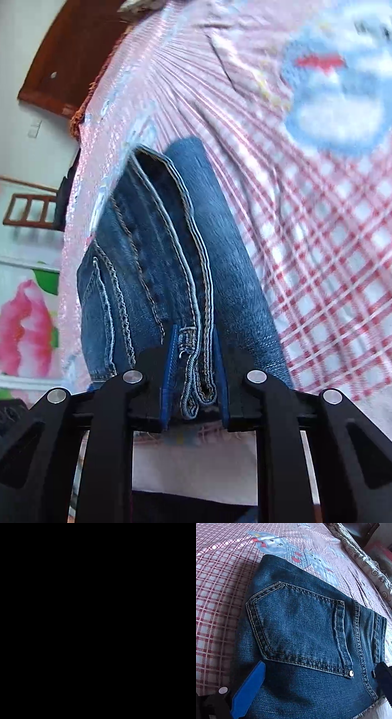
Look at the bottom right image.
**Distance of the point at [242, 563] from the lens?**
It's roughly 19.9 cm from the lens.

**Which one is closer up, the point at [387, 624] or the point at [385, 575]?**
The point at [387, 624] is nearer.

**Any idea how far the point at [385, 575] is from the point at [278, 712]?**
Just about 172.5 cm.

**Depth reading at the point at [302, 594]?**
About 16.9 cm from the camera.

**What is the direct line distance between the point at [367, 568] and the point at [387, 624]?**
Around 50.0 cm.

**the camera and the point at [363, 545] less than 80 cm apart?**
no

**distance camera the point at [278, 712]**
The camera is 9.2 cm from the point at [278, 712].

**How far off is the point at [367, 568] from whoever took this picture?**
Approximately 75.4 cm.

